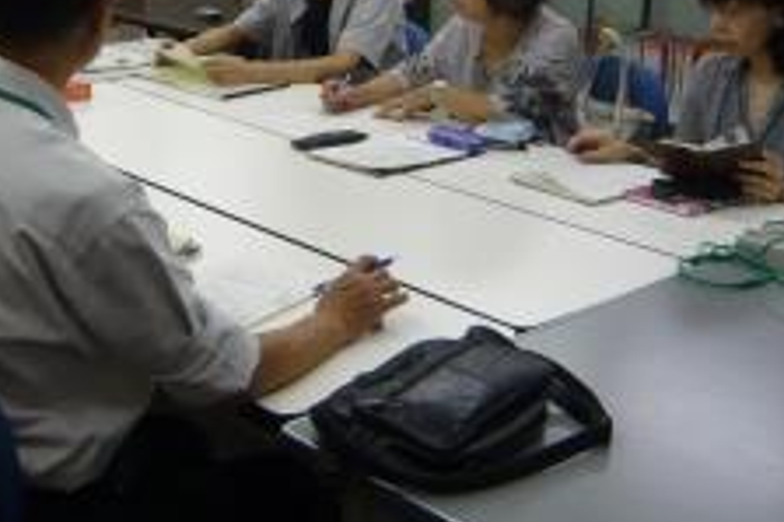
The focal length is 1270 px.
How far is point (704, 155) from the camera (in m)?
2.450
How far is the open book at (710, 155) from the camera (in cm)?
247.0
